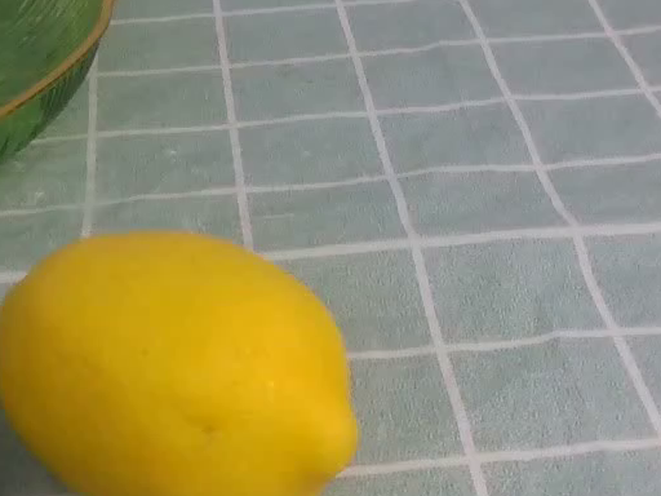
Report the depth value at the lemon at (169, 382). (Unit: cm) Answer in JSON.
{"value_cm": 23.3}

Say whether the surface at (470, 187) sits closer to the lens than the surface at (129, 265) does. Answer in JSON.
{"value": false}

What's the distance from my viewpoint to the surface at (333, 226) in cm? Answer in JSON.
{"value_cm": 36.1}

What's the camera's distance to the surface at (562, 412) in cm? Answer in JSON.
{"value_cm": 30.1}

Check which of the surface at (78, 10) and the surface at (630, 469) is farther from the camera. Answer in JSON.
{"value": "surface at (78, 10)"}

How far is the surface at (630, 469) from the surface at (470, 187) in cm? Answer in JSON.
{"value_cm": 11.8}

